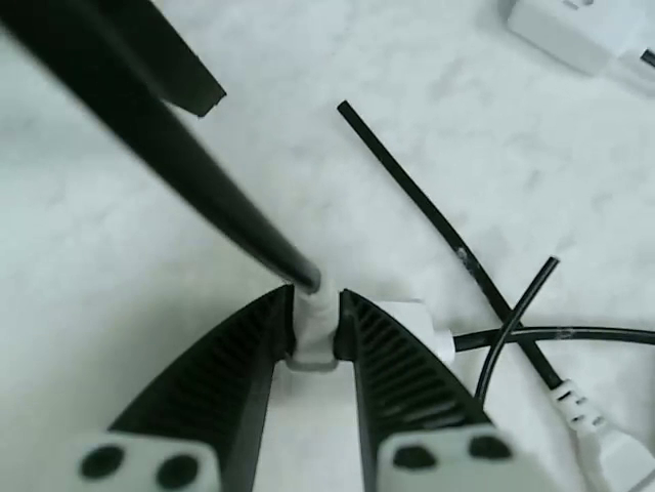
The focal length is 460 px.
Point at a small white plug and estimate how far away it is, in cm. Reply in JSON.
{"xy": [617, 463], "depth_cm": 14.6}
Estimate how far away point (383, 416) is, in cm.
8.7
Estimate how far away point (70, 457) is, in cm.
7.2
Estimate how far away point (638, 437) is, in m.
0.160
